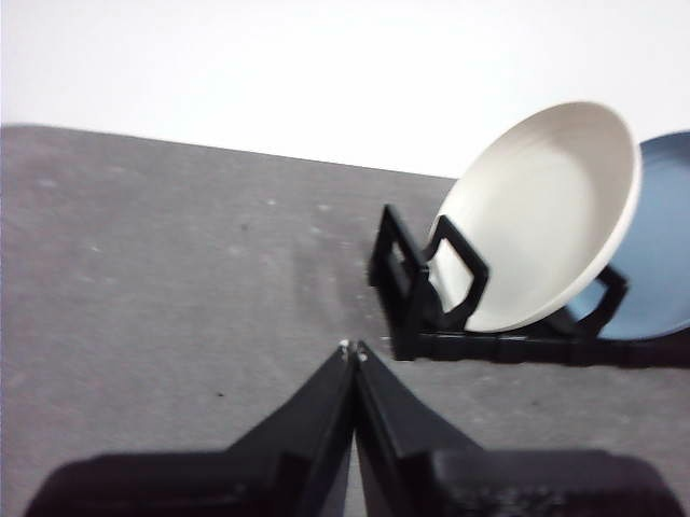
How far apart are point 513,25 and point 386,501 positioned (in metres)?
0.794

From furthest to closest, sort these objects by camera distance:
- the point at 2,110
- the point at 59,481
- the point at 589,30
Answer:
the point at 589,30, the point at 2,110, the point at 59,481

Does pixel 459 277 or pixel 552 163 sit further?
pixel 459 277

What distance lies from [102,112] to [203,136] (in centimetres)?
13.7

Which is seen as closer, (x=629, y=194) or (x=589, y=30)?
(x=629, y=194)

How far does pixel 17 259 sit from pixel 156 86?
39.4cm

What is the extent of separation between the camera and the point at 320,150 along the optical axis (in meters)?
0.777

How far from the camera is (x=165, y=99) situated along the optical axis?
0.706 metres

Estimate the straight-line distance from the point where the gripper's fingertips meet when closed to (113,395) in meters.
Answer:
0.212

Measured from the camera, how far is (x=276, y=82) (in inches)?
28.37

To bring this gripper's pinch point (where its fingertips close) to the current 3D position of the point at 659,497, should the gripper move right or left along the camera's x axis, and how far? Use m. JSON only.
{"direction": "right", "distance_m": 0.033}

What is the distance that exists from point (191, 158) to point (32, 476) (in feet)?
1.673

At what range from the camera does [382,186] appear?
723mm

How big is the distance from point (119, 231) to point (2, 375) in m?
0.198

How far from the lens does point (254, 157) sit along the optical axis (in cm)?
73.5

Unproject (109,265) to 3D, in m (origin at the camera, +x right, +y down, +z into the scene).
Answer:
(-0.200, 0.005, 0.403)

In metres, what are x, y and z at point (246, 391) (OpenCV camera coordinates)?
(-0.067, 0.083, 0.307)

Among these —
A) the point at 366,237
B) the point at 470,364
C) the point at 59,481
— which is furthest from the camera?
the point at 366,237

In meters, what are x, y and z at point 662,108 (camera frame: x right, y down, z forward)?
(0.522, -0.256, 0.831)

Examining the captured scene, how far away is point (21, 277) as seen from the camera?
1.203 ft

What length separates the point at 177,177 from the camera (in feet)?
1.981

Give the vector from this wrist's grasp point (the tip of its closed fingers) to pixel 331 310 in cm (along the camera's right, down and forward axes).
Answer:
(-1.8, 1.6, 27.2)

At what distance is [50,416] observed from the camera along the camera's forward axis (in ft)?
0.869

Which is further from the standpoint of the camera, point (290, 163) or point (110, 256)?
point (290, 163)

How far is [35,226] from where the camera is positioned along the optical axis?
1.426 ft

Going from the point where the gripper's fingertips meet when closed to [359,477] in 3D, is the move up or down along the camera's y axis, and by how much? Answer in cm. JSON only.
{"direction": "down", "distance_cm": 9.2}

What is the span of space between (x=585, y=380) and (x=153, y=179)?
500mm
